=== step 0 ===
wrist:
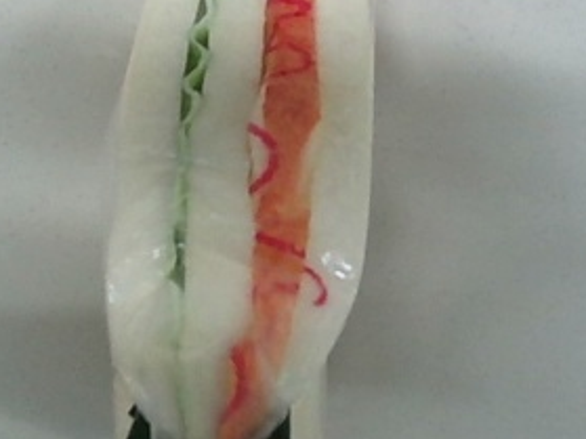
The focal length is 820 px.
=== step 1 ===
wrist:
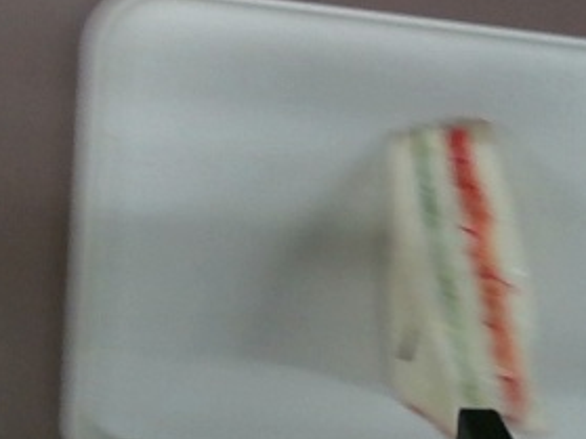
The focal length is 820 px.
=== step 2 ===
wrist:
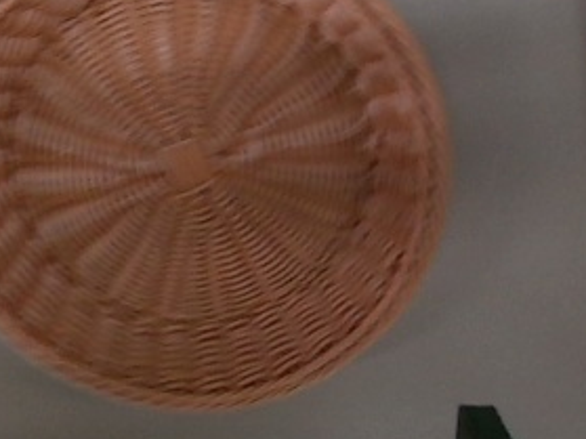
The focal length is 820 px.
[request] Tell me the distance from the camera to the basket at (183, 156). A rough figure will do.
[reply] 49 cm
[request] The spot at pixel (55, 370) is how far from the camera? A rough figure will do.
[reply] 49 cm
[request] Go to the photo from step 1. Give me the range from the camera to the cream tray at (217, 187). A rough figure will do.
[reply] 41 cm
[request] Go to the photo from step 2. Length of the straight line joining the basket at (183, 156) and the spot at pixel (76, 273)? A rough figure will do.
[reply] 10 cm
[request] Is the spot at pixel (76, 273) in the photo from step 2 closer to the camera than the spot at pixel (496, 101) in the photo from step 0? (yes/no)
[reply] No
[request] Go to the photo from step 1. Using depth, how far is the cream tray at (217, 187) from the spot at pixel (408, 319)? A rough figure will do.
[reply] 11 cm
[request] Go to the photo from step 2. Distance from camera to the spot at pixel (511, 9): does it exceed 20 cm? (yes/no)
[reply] Yes
